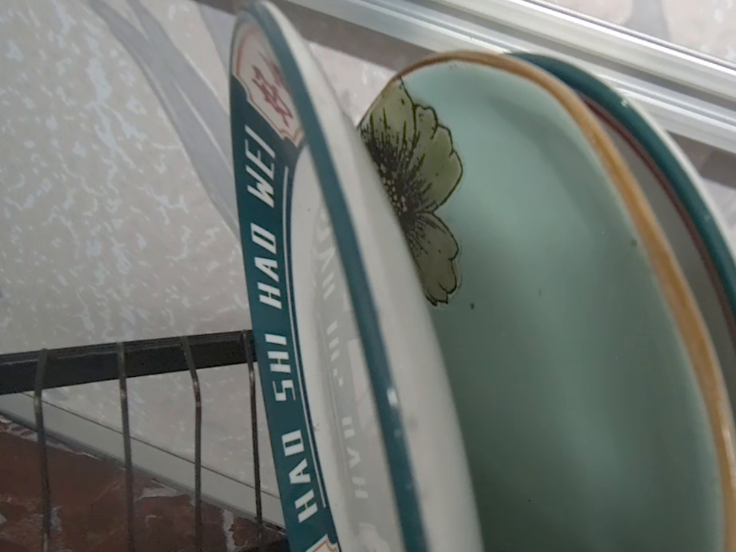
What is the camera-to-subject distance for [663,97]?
0.664 ft

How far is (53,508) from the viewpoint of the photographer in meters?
0.446

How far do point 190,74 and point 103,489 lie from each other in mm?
317

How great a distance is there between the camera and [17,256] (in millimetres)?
466

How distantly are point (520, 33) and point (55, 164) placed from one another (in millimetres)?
333

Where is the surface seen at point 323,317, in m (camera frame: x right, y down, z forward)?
(-0.014, 0.014, 0.196)

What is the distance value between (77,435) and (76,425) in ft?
0.034

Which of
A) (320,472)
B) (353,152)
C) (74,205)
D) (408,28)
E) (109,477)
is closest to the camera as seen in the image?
(353,152)

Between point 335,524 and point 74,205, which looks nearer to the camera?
point 335,524

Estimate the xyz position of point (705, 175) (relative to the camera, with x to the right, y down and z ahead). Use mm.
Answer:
(173, -49, 235)

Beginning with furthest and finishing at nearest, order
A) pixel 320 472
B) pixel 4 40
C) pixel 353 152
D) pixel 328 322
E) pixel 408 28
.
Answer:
pixel 4 40
pixel 408 28
pixel 320 472
pixel 328 322
pixel 353 152

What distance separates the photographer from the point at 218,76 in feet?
1.065

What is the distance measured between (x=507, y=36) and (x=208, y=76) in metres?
0.184

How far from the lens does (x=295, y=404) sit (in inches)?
8.95

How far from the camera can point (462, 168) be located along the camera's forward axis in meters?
0.132

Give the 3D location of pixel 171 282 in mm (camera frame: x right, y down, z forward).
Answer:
(-138, 5, 417)

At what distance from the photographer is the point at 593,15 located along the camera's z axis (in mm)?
228

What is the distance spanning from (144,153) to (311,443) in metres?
0.236

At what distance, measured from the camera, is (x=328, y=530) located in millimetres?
208

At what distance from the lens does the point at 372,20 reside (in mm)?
240

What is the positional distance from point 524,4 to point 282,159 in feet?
0.417

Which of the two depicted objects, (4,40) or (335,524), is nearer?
(335,524)

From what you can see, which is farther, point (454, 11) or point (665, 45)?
point (454, 11)
